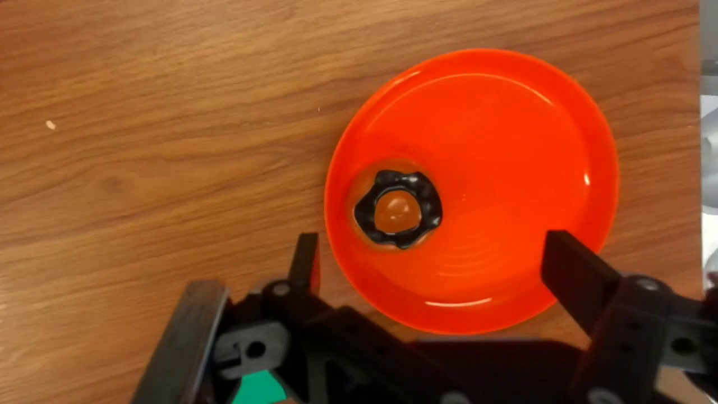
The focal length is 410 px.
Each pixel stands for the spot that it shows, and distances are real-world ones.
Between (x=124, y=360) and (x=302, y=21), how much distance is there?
0.275m

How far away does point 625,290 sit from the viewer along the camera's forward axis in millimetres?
112

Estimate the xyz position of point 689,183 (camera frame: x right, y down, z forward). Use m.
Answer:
(0.227, -0.014, 0.285)

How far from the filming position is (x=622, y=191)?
286 millimetres

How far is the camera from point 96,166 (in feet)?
0.874

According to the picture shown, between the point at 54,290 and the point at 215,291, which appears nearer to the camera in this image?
the point at 215,291

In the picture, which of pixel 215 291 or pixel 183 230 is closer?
pixel 215 291

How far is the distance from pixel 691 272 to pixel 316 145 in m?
0.291

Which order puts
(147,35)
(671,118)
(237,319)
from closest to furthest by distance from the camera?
(237,319), (147,35), (671,118)

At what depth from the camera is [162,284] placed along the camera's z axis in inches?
11.51

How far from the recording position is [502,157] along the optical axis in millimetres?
274

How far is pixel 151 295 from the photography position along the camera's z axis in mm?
295

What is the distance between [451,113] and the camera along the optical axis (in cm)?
26.4

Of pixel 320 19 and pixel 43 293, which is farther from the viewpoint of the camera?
pixel 43 293

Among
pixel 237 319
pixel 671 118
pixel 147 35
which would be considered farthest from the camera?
pixel 671 118

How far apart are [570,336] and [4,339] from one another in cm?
42.4

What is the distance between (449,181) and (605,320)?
0.189m

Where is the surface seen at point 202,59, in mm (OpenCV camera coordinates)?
(-97, -88, 250)

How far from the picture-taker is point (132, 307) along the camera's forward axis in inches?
11.68

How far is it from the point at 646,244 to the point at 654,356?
10.29 inches

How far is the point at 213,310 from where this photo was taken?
0.337 ft

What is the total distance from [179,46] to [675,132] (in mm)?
323

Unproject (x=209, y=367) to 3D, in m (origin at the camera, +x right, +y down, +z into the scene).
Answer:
(-0.033, 0.036, 0.090)
